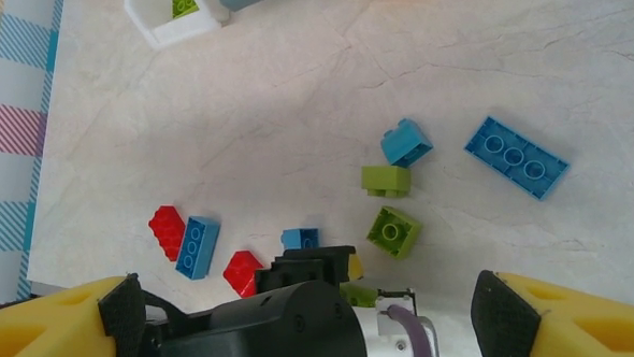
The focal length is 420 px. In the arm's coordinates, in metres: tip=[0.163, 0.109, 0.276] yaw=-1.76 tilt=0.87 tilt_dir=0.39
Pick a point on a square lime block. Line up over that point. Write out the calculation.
Square lime block: at (393, 231)
Going straight down, the gripper lands at: (503, 253)
Gap right in the picture: about -0.080 m
Gap up in the picture: about 0.018 m
Picture right, in the arm's axes = (cos(yaw), sin(yaw)) = (cos(-1.76), sin(-1.76)) = (-0.188, -0.982)
Picture up, in the arm's axes = (-sin(yaw), cos(yaw)) = (0.982, -0.188)
Move = gap right * picture right + gap up * picture up = -0.080 * (-0.188, -0.982) + 0.018 * (0.982, -0.188) = (0.033, 0.075) m
Target = tip + move = (0.163, 0.109) + (0.033, 0.075) = (0.196, 0.184) m
Length of the move = sqrt(0.033^2 + 0.075^2) = 0.082 m
Lined up already (within 0.02 m)? 0.082 >= 0.02, so no
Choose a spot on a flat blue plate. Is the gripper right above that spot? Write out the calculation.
Flat blue plate: at (517, 157)
Going straight down, the gripper lands at: (503, 253)
Gap right in the picture: about 0.020 m
Gap up in the picture: about 0.067 m
Picture right, in the arm's axes = (cos(yaw), sin(yaw)) = (cos(-1.76), sin(-1.76)) = (-0.188, -0.982)
Picture up, in the arm's axes = (-sin(yaw), cos(yaw)) = (0.982, -0.188)
Move = gap right * picture right + gap up * picture up = 0.020 * (-0.188, -0.982) + 0.067 * (0.982, -0.188) = (0.062, -0.032) m
Target = tip + move = (0.163, 0.109) + (0.062, -0.032) = (0.225, 0.077) m
Length of the move = sqrt(0.062^2 + (-0.032)^2) = 0.070 m
Lined up (within 0.02 m)? 0.070 >= 0.02, so no
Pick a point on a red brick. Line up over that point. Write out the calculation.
Red brick: at (166, 230)
Going straight down, the gripper lands at: (503, 253)
Gap right in the picture: about -0.365 m
Gap up in the picture: about 0.024 m
Picture right, in the arm's axes = (cos(yaw), sin(yaw)) = (cos(-1.76), sin(-1.76)) = (-0.188, -0.982)
Picture up, in the arm's axes = (-sin(yaw), cos(yaw)) = (0.982, -0.188)
Move = gap right * picture right + gap up * picture up = -0.365 * (-0.188, -0.982) + 0.024 * (0.982, -0.188) = (0.092, 0.354) m
Target = tip + move = (0.163, 0.109) + (0.092, 0.354) = (0.255, 0.463) m
Length of the move = sqrt(0.092^2 + 0.354^2) = 0.366 m
Lined up already (within 0.02 m)? 0.366 >= 0.02, so no
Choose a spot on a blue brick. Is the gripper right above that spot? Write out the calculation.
Blue brick: at (406, 141)
Going straight down, the gripper lands at: (503, 253)
Gap right in the picture: about -0.058 m
Gap up in the picture: about 0.088 m
Picture right, in the arm's axes = (cos(yaw), sin(yaw)) = (cos(-1.76), sin(-1.76)) = (-0.188, -0.982)
Picture up, in the arm's axes = (-sin(yaw), cos(yaw)) = (0.982, -0.188)
Move = gap right * picture right + gap up * picture up = -0.058 * (-0.188, -0.982) + 0.088 * (0.982, -0.188) = (0.097, 0.040) m
Target = tip + move = (0.163, 0.109) + (0.097, 0.040) = (0.260, 0.149) m
Length of the move = sqrt(0.097^2 + 0.040^2) = 0.105 m
Lined up (within 0.02 m)? 0.105 >= 0.02, so no
